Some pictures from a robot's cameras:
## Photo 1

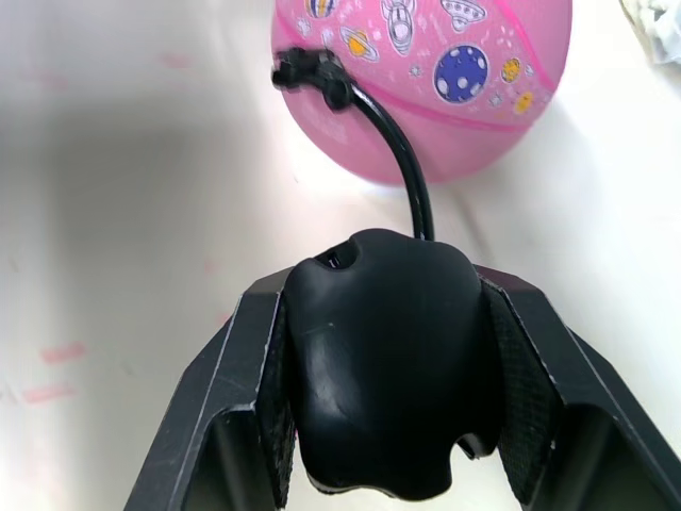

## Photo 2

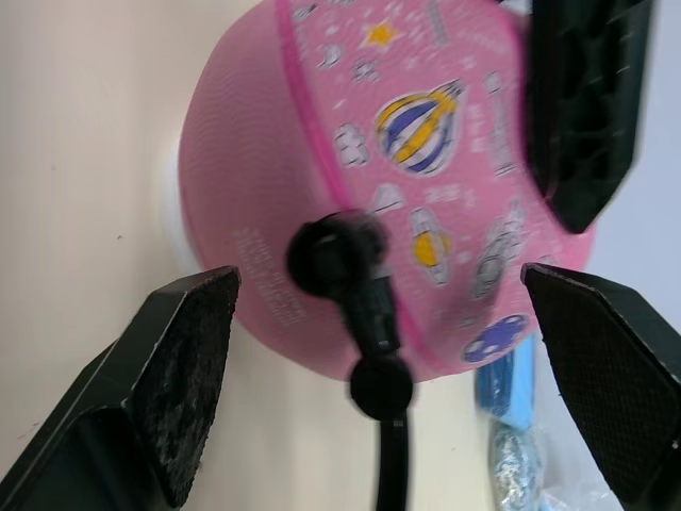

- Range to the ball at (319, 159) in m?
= 0.101
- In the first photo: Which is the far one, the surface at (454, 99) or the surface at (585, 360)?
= surface at (454, 99)
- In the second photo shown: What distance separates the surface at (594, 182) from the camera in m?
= 0.116
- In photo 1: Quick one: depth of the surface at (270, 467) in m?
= 0.064
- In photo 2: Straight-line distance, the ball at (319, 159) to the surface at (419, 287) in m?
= 0.041
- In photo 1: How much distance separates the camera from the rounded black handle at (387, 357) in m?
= 0.069
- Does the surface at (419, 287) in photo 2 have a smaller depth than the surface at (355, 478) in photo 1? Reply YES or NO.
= NO.
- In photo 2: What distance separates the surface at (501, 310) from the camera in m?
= 0.116
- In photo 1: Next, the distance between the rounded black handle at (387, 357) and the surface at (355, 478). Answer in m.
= 0.020
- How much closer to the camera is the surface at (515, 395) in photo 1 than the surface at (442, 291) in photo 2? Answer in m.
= 0.040
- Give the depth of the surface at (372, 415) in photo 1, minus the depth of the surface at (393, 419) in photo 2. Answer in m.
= -0.023
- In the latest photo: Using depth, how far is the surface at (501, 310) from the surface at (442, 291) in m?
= 0.021
